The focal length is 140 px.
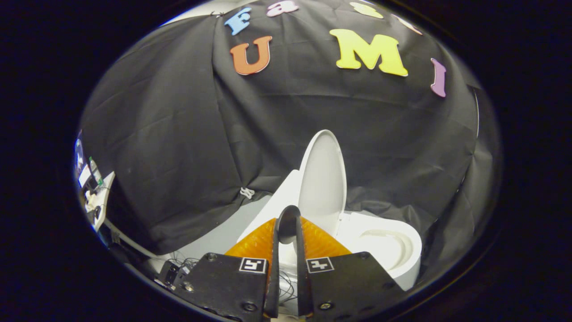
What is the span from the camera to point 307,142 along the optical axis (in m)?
1.006

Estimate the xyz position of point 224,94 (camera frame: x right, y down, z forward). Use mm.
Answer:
(-523, -625, 938)

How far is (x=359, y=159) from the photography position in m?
0.888

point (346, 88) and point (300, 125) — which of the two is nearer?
point (346, 88)

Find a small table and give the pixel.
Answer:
[96, 199]

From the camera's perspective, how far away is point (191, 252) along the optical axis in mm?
650

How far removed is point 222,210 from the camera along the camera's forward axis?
3.621 feet

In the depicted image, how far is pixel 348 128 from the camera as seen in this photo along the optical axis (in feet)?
2.640

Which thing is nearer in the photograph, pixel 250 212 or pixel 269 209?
pixel 269 209

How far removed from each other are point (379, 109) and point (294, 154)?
72.6 cm

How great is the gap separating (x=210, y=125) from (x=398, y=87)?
1295 mm

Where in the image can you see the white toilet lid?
(322,179)

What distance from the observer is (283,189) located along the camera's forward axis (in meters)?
0.473

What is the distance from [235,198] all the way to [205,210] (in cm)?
33.9

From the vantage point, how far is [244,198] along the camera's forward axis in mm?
1304

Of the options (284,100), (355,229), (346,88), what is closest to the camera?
(355,229)

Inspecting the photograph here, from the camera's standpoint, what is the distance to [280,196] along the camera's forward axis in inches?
17.42

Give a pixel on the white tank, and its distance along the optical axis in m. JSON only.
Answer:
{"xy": [279, 199], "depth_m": 0.432}

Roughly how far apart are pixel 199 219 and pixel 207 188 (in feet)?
1.056

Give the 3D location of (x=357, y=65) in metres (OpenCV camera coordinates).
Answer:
(0.355, -0.588, 0.521)
